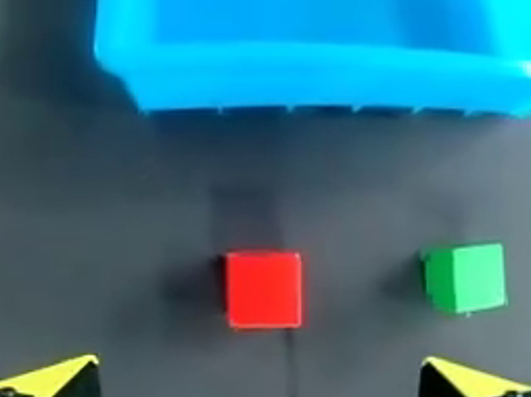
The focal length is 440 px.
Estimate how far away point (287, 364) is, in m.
0.200
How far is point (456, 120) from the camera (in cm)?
22.5
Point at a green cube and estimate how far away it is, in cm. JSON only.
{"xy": [463, 278], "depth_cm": 18.4}
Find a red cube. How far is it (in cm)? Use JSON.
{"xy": [264, 287], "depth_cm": 17.5}
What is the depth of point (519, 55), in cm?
21.2
